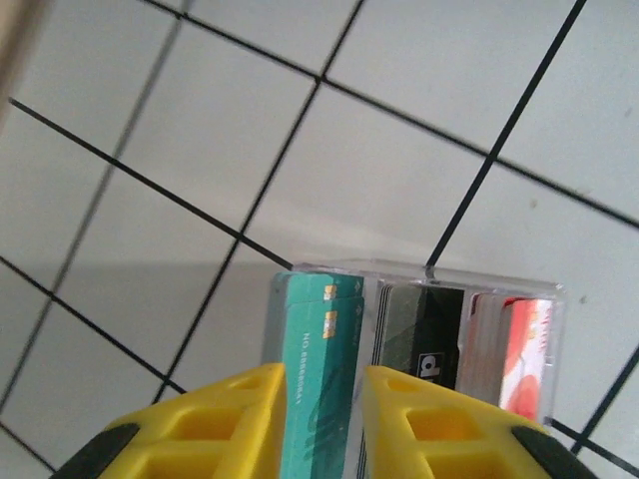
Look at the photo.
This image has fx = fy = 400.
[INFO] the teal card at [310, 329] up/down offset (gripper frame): 2.3 cm down
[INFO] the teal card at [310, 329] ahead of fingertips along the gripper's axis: 4.9 cm
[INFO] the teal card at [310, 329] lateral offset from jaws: 0.5 cm left
